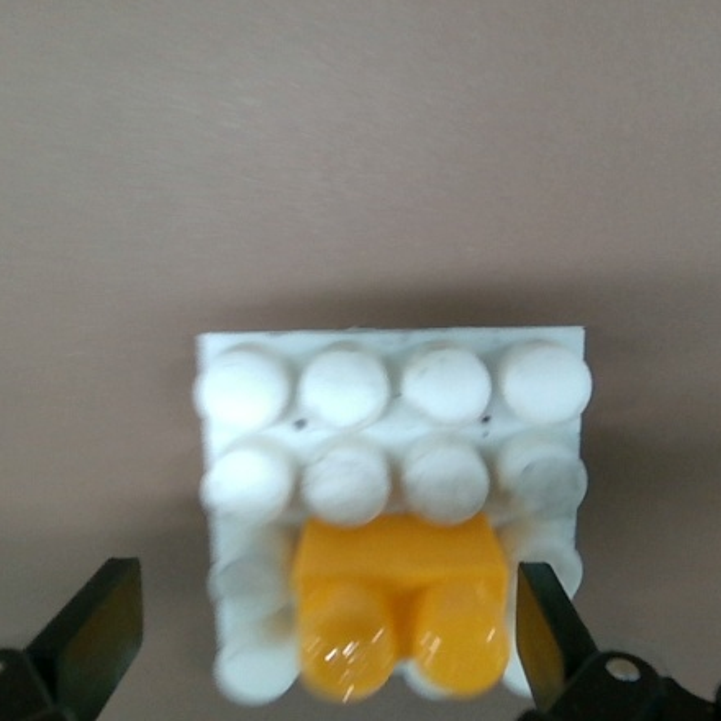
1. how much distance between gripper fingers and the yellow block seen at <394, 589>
2.9 cm.
